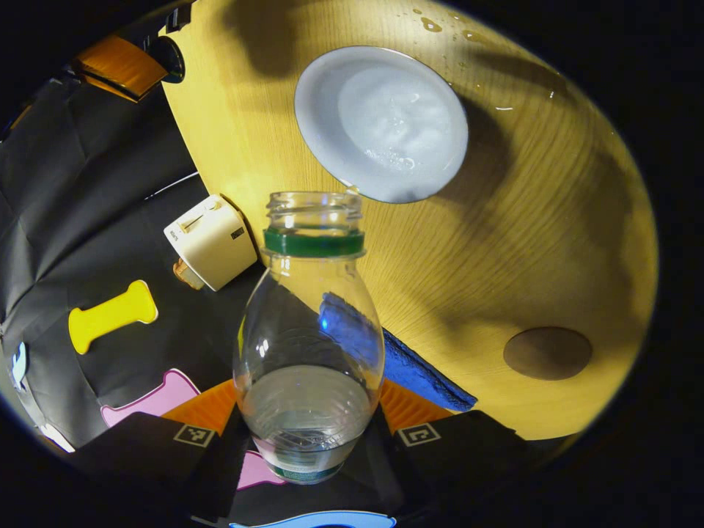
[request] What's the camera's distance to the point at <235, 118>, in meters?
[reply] around 0.20 meters
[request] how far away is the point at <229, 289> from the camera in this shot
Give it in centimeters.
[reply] around 48 centimeters
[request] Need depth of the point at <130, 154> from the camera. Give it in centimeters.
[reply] around 40 centimeters
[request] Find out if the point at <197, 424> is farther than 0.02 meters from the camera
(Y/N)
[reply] Y
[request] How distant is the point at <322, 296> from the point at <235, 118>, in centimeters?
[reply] around 28 centimeters
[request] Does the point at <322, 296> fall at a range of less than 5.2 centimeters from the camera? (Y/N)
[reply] N
